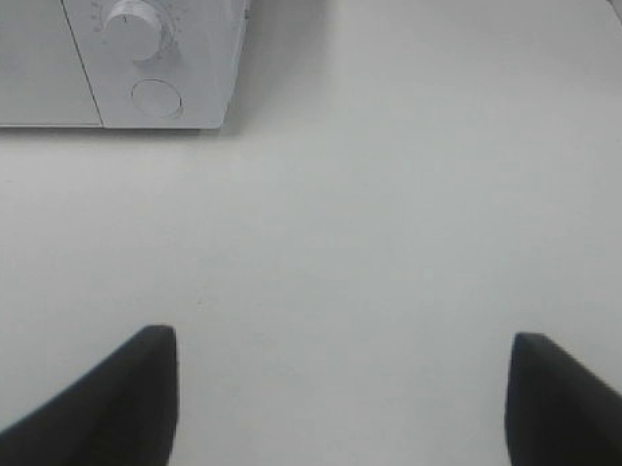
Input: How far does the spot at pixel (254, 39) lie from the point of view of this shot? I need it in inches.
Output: ~24.8 in
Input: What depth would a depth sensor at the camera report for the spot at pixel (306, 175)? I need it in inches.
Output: ~20.0 in
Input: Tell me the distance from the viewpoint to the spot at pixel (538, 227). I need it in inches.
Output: ~18.3 in
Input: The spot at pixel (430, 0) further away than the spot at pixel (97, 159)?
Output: yes
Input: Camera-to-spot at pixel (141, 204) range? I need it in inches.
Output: ~19.4 in
